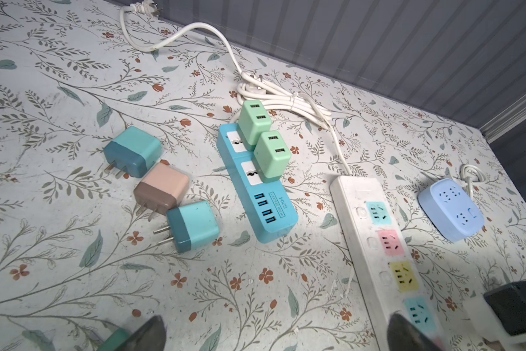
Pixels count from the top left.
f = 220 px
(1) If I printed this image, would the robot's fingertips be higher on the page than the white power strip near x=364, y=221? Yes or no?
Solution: no
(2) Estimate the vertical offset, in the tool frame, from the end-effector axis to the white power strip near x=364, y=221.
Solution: 3.0 in down
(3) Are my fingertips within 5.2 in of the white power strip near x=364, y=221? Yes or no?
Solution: no
